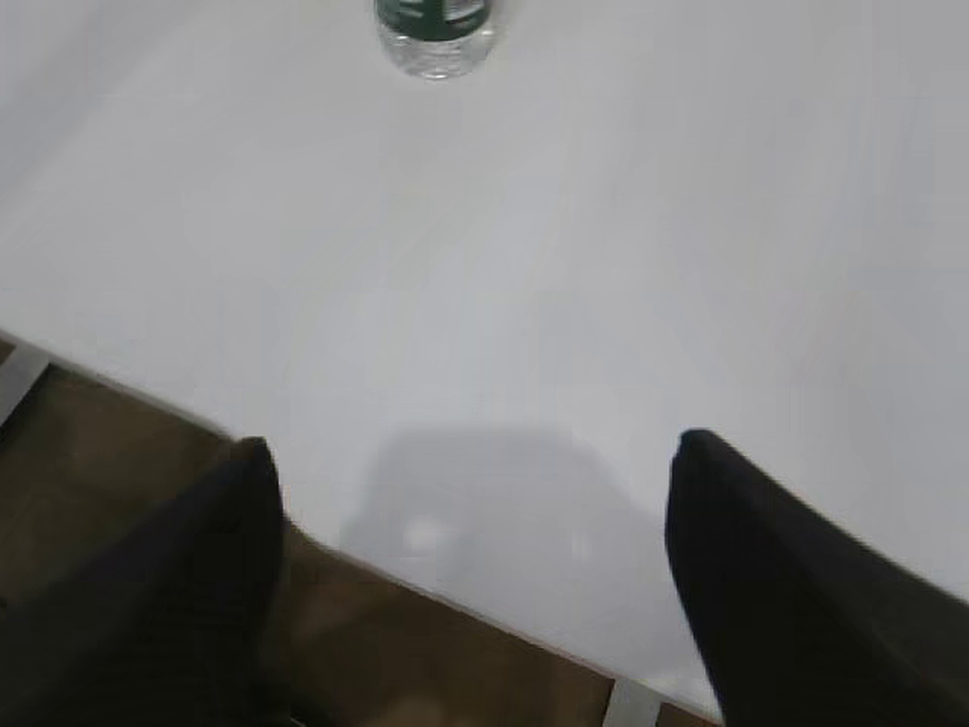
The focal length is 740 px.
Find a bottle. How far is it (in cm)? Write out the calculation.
Position in the image: (435, 38)
Edges: (382, 40), (492, 40)
Size in the image = 492 - 382 = 110 px
Real size ~ 5.2 cm
Distance from the camera = focal length * real size / size in the image = 740 * 5.2 / 110 = 35.0 cm
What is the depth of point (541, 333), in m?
0.295
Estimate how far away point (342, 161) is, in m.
0.331
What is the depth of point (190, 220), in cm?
31.6
